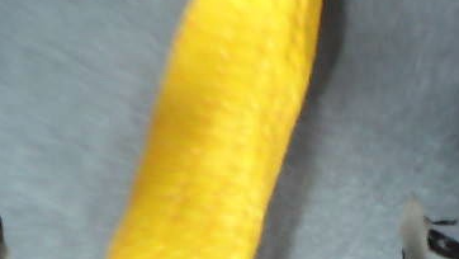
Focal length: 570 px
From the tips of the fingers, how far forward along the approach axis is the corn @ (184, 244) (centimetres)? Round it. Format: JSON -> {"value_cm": 1}
